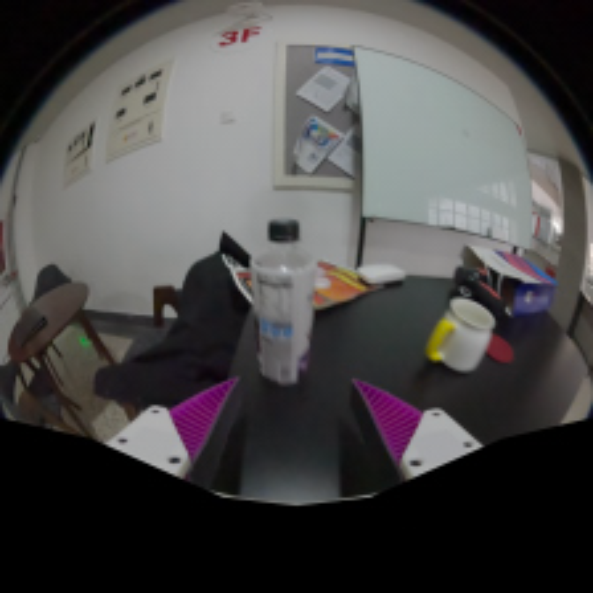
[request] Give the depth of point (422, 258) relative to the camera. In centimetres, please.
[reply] About 130.1 centimetres
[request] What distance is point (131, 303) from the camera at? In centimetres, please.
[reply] About 152.1 centimetres
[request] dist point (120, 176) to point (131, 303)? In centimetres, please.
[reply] About 100.8 centimetres
